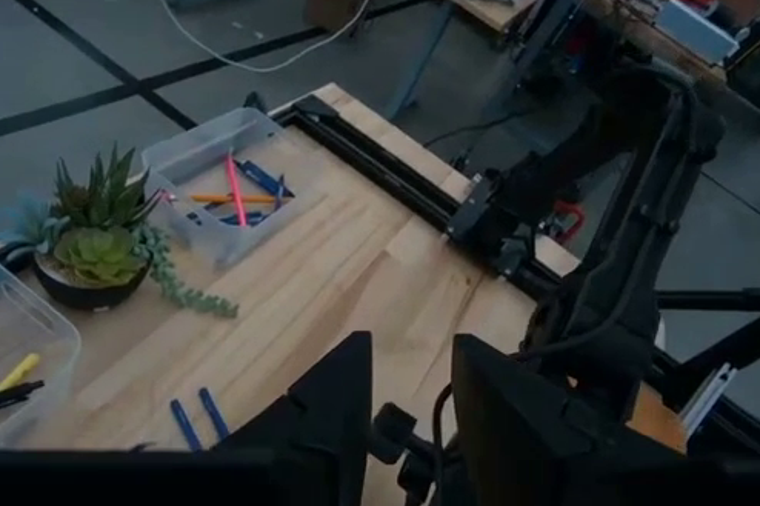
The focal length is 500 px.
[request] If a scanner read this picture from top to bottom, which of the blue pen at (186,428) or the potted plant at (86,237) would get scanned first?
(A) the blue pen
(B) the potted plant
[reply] (B) the potted plant
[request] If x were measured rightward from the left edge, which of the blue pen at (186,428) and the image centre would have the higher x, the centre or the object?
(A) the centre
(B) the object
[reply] (A) the centre
